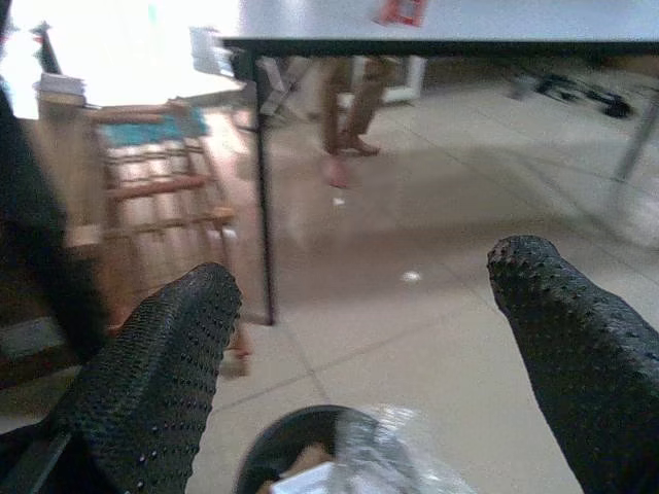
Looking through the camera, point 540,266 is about 8 cm away.
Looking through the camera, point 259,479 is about 62 cm away.
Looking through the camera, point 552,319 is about 7 cm away.
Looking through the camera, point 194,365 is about 7 cm away.
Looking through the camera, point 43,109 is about 100 cm away.
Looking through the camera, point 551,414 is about 7 cm away.
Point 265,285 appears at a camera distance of 98 cm.
